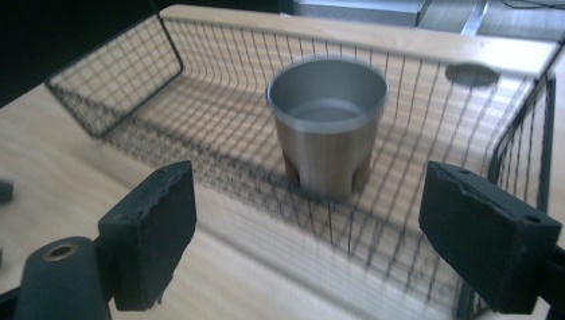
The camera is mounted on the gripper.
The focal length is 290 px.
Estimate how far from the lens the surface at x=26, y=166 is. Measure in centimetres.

Approx. 31.9 cm.

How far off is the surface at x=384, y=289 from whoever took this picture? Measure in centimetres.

Approx. 18.4 cm.

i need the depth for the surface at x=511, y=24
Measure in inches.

Approx. 59.2 in.

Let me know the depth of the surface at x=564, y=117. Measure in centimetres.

Approx. 25.1 cm.

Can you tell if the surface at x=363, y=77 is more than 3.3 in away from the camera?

Yes.

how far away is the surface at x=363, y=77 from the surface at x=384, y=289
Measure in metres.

Approx. 0.143 m.

